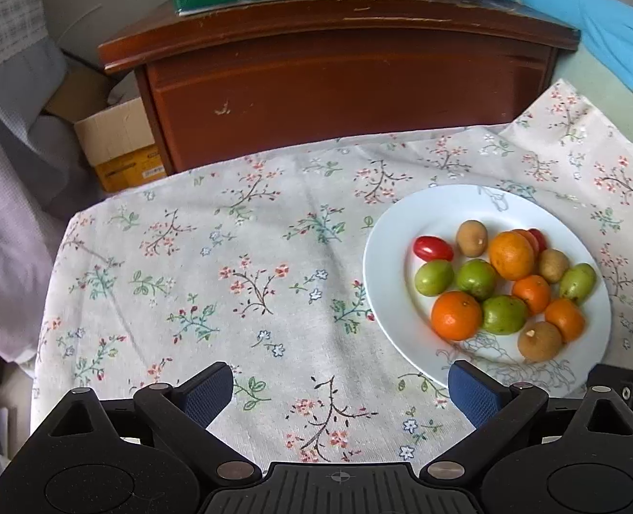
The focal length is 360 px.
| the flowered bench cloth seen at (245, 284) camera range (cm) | 27 |
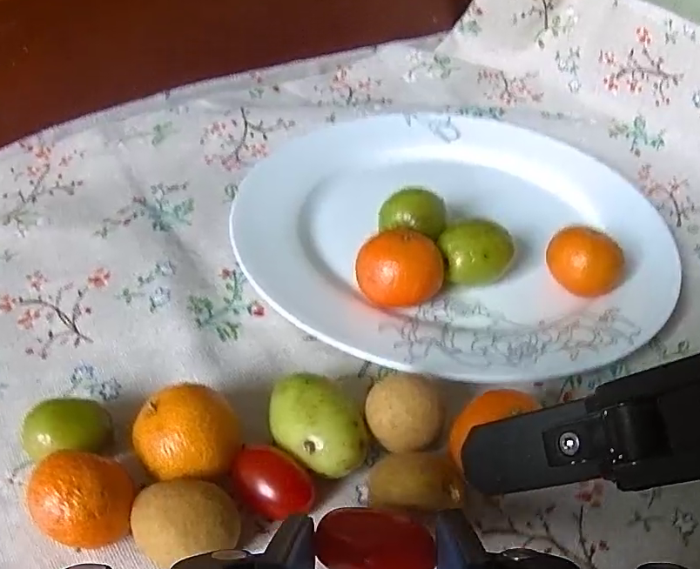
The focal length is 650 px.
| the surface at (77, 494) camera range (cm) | 16 |
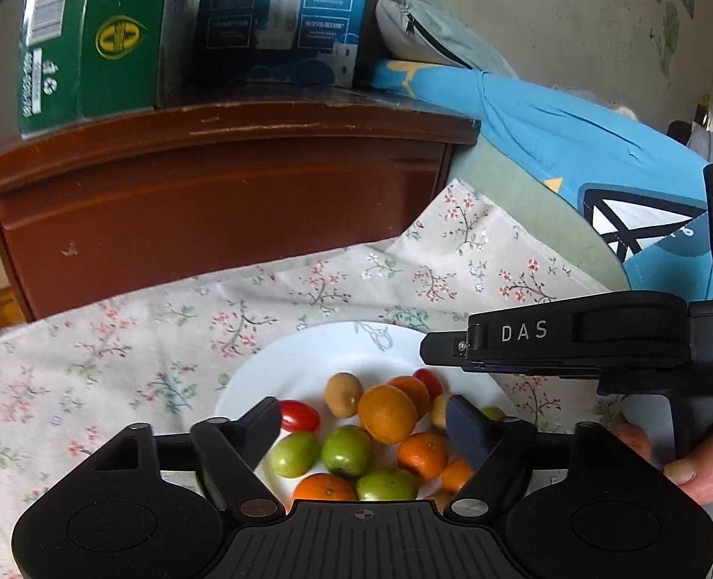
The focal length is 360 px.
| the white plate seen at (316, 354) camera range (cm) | 26 |
